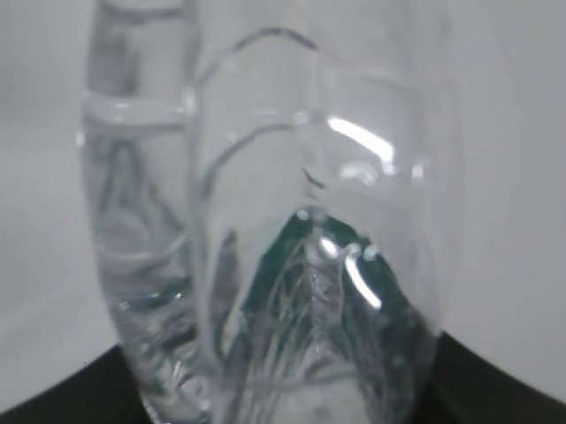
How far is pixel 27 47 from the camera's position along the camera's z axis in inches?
6.93

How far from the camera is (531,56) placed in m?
0.334

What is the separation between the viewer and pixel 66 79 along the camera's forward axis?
0.642ft

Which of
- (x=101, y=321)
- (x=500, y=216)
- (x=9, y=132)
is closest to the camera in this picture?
(x=9, y=132)

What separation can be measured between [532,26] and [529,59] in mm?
26

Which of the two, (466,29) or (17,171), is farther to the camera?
(466,29)

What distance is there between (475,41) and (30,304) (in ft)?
1.124

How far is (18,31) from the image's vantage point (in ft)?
0.562

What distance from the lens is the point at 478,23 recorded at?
0.344 meters

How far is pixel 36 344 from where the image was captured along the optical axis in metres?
0.193

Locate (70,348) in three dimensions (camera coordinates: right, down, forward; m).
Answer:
(-0.104, 0.074, 0.212)

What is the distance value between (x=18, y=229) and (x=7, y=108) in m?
0.048

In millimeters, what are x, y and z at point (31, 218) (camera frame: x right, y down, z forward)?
(-107, 9, 184)

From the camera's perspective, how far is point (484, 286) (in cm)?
31.4

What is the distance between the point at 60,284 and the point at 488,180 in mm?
288

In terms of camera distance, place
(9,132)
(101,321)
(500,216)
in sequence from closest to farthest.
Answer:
(9,132), (101,321), (500,216)

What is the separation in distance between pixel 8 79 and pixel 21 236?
0.206 feet

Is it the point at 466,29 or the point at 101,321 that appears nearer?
the point at 101,321

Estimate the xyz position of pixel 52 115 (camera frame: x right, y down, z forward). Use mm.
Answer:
(-101, -35, 191)

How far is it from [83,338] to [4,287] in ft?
0.192

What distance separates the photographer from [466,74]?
33.6 centimetres

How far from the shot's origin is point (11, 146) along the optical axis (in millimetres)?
171
